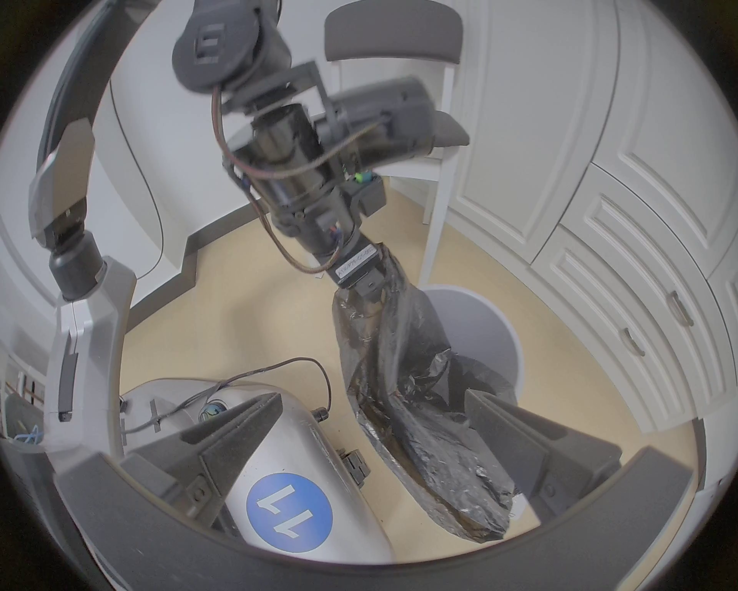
**Question:** depth of point (276, 432)
(Unit: mm) Answer in JSON.
**Answer:** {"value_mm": 199}

**Question:** How much further away from here is point (197, 240) than point (248, 348) (mm)? Answer in JSON.
**Answer:** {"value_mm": 264}

**Question:** what depth is point (266, 298) at
(Unit: mm) Answer in JSON.
**Answer:** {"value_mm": 620}

**Question:** What's the depth to point (247, 310) (mm)? Answer in JSON.
**Answer:** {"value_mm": 598}

